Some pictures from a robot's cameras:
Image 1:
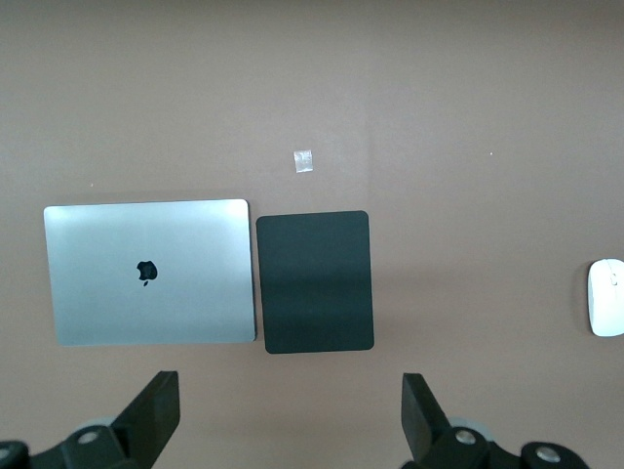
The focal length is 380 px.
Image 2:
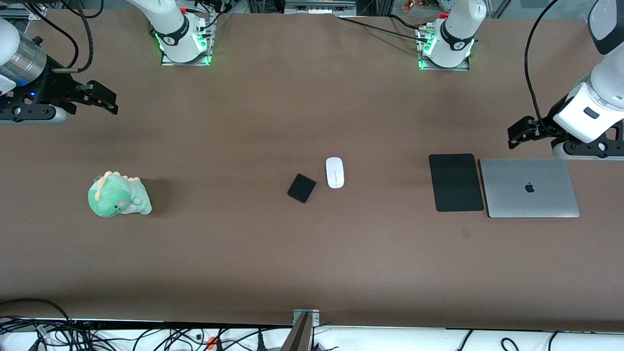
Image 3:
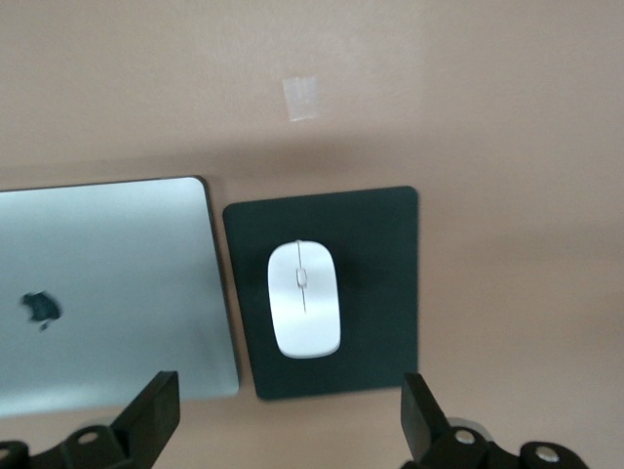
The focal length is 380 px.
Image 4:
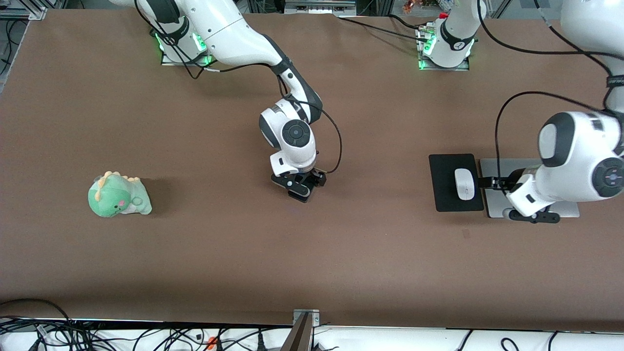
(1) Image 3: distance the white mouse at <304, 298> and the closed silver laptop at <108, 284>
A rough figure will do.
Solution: 17 cm
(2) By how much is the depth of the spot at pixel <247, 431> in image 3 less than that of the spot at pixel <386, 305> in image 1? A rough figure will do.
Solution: 16 cm
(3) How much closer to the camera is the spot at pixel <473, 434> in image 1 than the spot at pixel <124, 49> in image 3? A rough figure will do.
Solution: 16 cm
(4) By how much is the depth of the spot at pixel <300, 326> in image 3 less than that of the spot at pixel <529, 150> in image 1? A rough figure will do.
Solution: 19 cm
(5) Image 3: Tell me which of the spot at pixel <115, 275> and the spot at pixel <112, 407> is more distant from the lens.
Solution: the spot at pixel <112, 407>
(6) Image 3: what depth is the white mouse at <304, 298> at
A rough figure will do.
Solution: 33 cm
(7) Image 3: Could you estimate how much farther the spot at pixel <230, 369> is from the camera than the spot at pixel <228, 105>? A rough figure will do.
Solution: 7 cm
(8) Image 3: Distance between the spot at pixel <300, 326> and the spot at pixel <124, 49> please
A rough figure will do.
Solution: 25 cm
